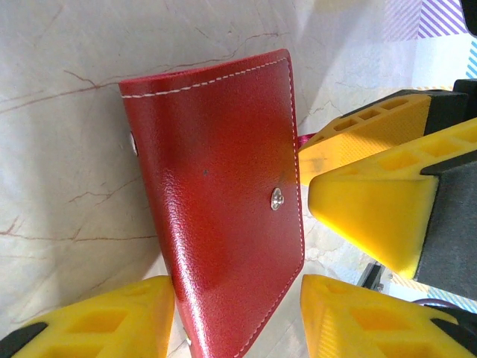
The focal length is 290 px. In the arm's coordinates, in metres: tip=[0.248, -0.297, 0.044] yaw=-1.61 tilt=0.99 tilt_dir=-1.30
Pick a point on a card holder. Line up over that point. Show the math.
Card holder: at (223, 201)
Where the gripper would land: (222, 285)
Offset right in the image ≈ 0.002 m
Offset up in the image ≈ 0.029 m
Image right, in the arm's axes = (cos(yaw), sin(yaw)) = (cos(-1.61), sin(-1.61)) = (-0.039, -0.999)
Image up, in the arm's axes = (-sin(yaw), cos(yaw)) = (0.999, -0.039)
Move = offset right * image right + offset up * image up = 0.002 * (-0.039, -0.999) + 0.029 * (0.999, -0.039) = (0.029, -0.003) m
Goal = tip + move = (0.248, -0.297) + (0.029, -0.003) = (0.277, -0.300) m
Distance to move = sqrt(0.029^2 + (-0.003)^2) = 0.029 m
Lined up to begin with (within 0.02 m)? 0.029 >= 0.02, so no
